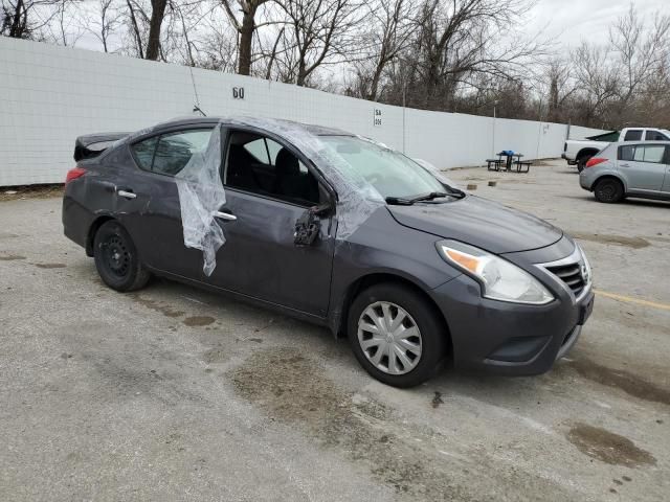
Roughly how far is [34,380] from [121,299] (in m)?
1.44

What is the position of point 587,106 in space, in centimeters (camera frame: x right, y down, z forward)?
(2199, -1261, 4503)

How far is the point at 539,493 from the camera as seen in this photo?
2.34 meters

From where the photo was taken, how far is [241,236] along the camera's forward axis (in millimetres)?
3674

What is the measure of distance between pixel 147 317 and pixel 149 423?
1551mm

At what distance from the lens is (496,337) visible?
284cm

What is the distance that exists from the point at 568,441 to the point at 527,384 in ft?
2.03

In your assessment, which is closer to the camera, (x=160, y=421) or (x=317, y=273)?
(x=160, y=421)

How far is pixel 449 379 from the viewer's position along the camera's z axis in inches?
132

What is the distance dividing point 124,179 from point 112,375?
1873 millimetres

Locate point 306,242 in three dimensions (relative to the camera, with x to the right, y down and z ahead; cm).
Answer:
(-18, -6, 333)

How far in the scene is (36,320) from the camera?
397cm

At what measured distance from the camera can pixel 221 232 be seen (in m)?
3.78

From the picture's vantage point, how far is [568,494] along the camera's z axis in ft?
7.67

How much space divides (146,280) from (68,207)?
111cm

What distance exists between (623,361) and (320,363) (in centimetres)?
220

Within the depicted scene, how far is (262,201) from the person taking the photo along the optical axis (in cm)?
362

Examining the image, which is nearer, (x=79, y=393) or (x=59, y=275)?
(x=79, y=393)

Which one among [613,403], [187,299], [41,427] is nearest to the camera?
[41,427]

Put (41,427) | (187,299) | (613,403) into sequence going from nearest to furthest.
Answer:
(41,427) → (613,403) → (187,299)

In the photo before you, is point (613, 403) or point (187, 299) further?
point (187, 299)

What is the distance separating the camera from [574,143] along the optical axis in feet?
76.4

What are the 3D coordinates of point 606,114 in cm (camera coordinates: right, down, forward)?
(2358, -1186, 4494)
